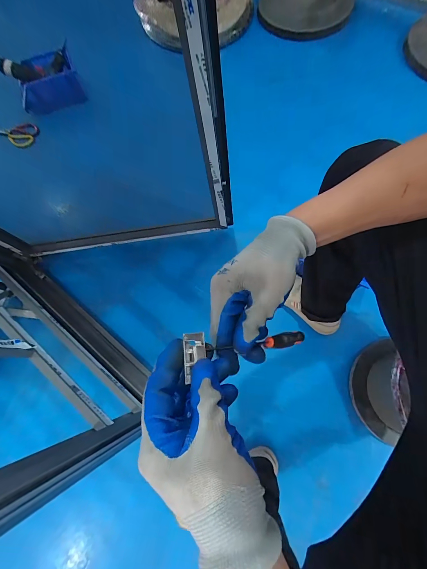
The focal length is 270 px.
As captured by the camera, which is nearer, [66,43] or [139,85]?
[66,43]

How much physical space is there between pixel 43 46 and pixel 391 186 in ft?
4.359

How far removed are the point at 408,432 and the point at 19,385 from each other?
3.062ft

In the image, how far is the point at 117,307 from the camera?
0.805 meters

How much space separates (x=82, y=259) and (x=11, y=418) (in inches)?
19.55

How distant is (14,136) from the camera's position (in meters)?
1.038

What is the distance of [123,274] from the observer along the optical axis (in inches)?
33.48

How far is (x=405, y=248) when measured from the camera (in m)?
0.327

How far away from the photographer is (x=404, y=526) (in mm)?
294

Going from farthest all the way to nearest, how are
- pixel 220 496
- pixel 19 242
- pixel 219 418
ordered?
pixel 19 242, pixel 219 418, pixel 220 496

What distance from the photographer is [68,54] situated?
1052 mm

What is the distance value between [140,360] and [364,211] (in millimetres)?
681

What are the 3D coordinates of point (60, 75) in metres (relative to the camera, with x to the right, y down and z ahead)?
(-0.557, -0.763, 0.997)

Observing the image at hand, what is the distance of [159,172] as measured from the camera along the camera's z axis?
1256mm

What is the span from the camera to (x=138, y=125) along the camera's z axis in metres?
1.227

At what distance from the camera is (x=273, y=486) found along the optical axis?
1.734 feet

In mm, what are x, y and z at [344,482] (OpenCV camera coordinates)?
(311, 469, 612)

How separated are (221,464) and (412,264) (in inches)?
13.04

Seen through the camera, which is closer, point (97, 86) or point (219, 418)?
point (219, 418)

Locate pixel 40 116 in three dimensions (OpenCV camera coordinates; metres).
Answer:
(-0.676, -0.659, 1.072)

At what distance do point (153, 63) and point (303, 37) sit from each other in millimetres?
663

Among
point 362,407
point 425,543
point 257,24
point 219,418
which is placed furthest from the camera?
point 257,24

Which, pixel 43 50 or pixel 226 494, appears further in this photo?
pixel 43 50
